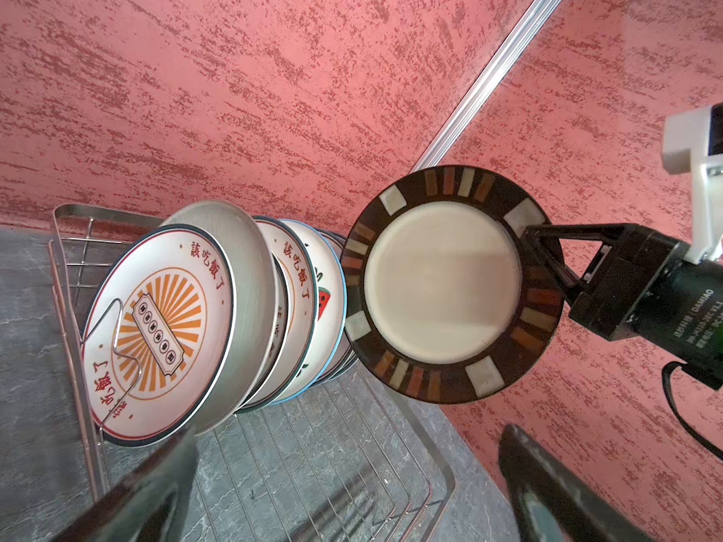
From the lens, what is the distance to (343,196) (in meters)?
0.705

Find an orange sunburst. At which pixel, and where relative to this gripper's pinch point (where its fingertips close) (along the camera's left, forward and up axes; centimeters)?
(162, 329), offset (17.7, 17.7, 0.1)

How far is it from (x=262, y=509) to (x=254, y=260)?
9.54 inches

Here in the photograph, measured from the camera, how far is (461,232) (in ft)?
1.041

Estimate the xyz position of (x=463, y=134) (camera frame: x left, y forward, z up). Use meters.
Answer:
(-0.251, 0.764, 0.316)

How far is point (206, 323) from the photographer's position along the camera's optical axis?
0.846 ft

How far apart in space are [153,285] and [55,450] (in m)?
0.143

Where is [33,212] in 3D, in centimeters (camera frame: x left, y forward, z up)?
(41.7, 36.7, 7.0)

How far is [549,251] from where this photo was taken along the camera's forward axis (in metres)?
0.267

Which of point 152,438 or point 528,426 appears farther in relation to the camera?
point 528,426

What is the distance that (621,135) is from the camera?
59.8 cm

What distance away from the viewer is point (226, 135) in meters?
0.445

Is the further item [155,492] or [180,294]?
[180,294]

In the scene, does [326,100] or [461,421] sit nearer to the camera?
[326,100]

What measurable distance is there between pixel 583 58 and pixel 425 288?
651 millimetres

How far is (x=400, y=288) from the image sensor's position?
0.342 metres

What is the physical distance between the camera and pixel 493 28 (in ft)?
2.097

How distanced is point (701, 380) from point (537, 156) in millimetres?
594
